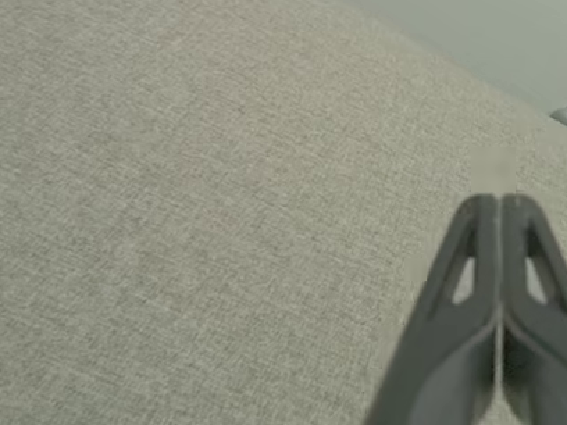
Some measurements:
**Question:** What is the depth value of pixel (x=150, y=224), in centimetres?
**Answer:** about 24.8 centimetres

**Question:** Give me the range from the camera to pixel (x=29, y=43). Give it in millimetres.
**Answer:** about 302 millimetres

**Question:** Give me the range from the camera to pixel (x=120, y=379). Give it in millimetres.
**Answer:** about 208 millimetres

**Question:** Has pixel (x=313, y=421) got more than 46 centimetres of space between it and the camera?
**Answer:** no

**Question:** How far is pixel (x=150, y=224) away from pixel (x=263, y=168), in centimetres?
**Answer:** about 5.4 centimetres

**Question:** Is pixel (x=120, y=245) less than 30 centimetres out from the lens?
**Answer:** yes

